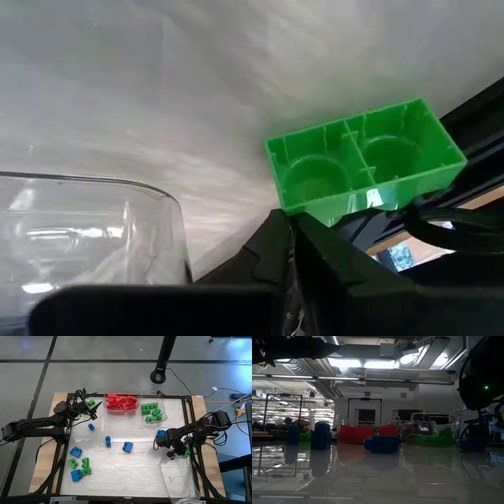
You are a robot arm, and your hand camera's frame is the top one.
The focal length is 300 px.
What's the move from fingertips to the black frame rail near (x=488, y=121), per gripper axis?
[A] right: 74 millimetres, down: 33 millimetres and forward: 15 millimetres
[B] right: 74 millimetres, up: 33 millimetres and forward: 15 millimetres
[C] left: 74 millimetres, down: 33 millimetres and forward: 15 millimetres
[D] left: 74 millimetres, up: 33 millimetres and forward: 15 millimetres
B
